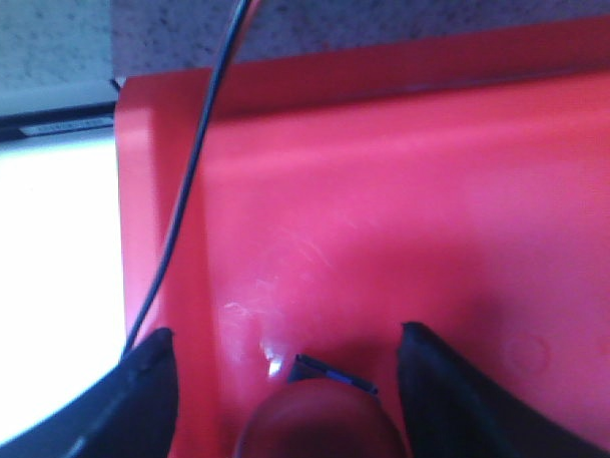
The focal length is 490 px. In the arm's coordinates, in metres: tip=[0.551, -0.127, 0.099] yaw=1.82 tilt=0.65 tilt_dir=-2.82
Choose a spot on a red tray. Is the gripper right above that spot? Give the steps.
Red tray: at (360, 205)
Spot straight below the gripper: (307, 367)
Gap right in the image ≈ 0.023 m
Gap up in the image ≈ 0.060 m
Image right, in the arm's axes = (cos(yaw), sin(yaw)) = (cos(1.82), sin(1.82)) = (-0.247, 0.969)
Image up, in the arm's axes = (-sin(yaw), cos(yaw)) = (-0.969, -0.247)
Move = gap right · image right + gap up · image up = 0.023 · (-0.247, 0.969) + 0.060 · (-0.969, -0.247) = (-0.064, 0.007) m
Goal = tip + move = (0.551, -0.127) + (-0.064, 0.007) = (0.487, -0.120) m
Distance to move = √((-0.064)² + 0.007²) = 0.064 m
Lined up (within 0.02 m)? 0.064 ≥ 0.02, so no
